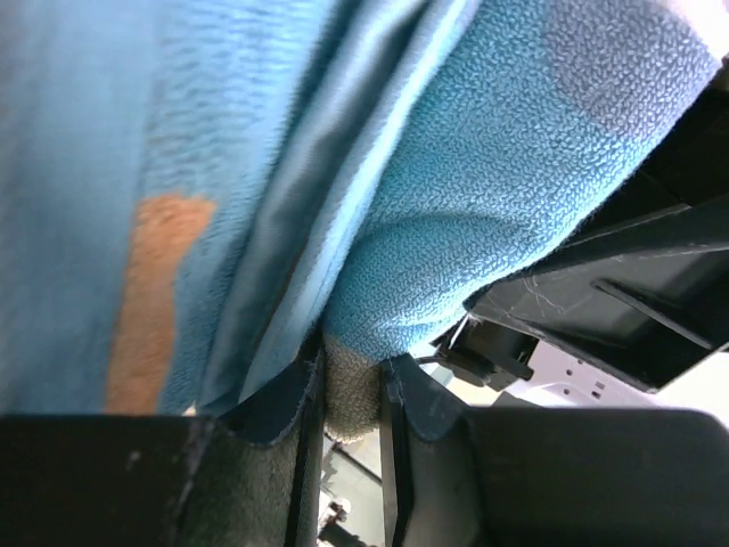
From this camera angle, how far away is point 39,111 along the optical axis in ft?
0.16

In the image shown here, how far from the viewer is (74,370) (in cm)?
7.7

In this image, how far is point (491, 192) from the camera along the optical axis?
0.09 meters

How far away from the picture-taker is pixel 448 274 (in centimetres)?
10.0

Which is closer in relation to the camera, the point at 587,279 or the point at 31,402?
the point at 31,402

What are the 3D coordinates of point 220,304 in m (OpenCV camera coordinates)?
(-0.034, 0.007, 0.105)

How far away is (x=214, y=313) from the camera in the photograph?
0.10 metres

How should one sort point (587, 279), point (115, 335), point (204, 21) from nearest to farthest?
point (204, 21) → point (115, 335) → point (587, 279)

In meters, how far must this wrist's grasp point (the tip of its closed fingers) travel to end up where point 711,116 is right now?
0.15

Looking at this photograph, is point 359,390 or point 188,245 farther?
point 359,390

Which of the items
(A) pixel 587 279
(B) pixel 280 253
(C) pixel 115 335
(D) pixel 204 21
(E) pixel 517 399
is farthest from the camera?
(E) pixel 517 399

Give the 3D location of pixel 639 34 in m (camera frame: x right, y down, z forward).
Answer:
(0.047, -0.042, 0.077)

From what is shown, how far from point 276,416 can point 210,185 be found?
1.59 inches

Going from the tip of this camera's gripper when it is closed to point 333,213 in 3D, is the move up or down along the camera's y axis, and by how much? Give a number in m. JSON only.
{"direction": "up", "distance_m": 0.031}

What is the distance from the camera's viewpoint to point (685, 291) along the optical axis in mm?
143

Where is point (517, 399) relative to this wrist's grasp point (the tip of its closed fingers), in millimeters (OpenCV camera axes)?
(156, 106, 298)

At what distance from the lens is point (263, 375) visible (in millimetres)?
115

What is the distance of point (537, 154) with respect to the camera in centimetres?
8.8

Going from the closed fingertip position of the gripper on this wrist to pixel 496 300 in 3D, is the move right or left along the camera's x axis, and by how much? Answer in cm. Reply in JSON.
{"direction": "right", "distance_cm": 4.0}

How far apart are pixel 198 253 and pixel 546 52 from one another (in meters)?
0.07

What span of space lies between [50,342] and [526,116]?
0.301 feet

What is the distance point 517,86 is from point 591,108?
14mm

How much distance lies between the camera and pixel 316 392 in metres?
0.09

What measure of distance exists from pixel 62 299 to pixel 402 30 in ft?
0.23

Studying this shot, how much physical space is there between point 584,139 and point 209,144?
6.8 centimetres

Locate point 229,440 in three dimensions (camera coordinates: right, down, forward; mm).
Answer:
(-12, 14, 39)

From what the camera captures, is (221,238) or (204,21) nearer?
(204,21)
